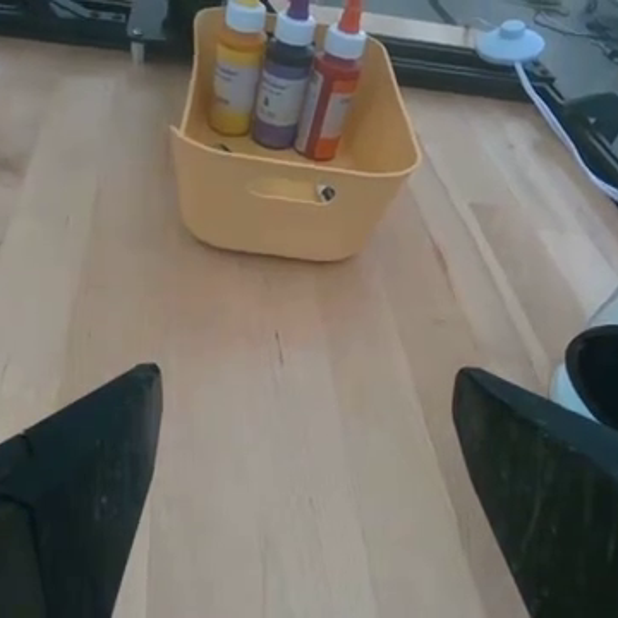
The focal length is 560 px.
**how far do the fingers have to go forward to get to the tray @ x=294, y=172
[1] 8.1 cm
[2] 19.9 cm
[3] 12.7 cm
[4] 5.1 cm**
2

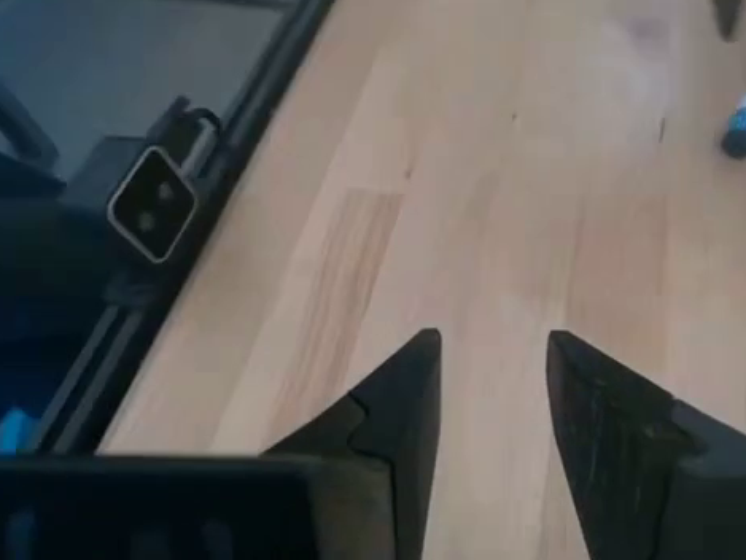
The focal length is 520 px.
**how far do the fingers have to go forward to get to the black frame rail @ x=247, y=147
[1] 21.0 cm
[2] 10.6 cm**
1

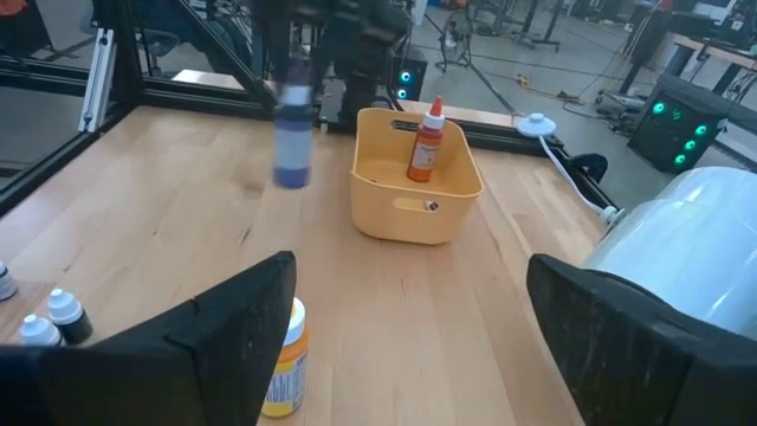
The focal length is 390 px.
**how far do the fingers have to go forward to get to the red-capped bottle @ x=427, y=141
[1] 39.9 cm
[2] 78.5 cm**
1

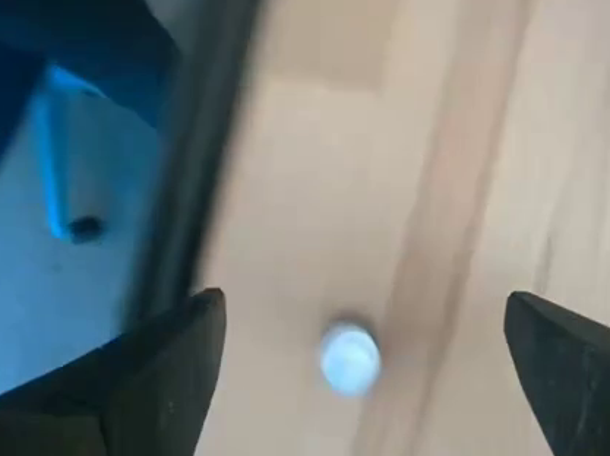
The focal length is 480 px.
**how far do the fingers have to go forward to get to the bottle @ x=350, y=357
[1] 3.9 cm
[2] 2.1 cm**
1

